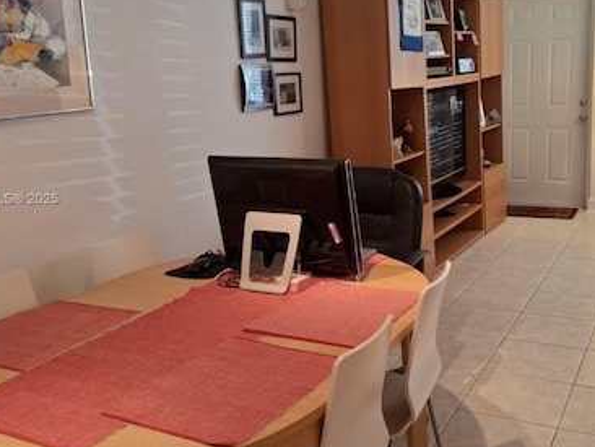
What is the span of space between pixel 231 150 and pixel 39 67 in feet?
3.83

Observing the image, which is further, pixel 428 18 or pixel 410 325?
pixel 428 18

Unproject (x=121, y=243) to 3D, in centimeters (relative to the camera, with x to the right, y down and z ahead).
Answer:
(-65, 7, 267)

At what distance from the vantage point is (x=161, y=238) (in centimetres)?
316

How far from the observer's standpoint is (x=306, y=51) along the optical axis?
13.2ft

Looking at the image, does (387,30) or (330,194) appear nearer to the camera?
(330,194)

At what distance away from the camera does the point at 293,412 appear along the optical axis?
4.88ft

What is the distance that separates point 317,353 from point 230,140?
6.30ft

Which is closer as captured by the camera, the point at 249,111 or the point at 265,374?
the point at 265,374

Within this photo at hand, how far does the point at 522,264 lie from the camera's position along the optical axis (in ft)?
15.4

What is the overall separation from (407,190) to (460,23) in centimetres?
249

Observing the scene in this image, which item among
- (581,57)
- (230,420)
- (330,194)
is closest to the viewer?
(230,420)

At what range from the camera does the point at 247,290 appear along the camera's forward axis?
2275 millimetres

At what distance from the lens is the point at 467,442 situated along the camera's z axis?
262 cm

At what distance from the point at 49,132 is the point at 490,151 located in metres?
4.21

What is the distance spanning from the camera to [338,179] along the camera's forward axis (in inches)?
83.8

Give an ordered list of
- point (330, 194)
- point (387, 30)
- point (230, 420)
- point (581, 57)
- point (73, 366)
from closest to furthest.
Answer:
1. point (230, 420)
2. point (73, 366)
3. point (330, 194)
4. point (387, 30)
5. point (581, 57)

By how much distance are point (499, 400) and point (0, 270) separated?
2.01 meters

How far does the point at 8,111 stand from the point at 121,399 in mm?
1262

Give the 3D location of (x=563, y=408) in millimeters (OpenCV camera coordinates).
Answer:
(1108, 774, 2805)

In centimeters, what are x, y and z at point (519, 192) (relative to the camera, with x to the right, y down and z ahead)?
(217, -30, 657)

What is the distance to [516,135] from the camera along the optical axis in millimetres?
6451

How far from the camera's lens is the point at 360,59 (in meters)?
4.05
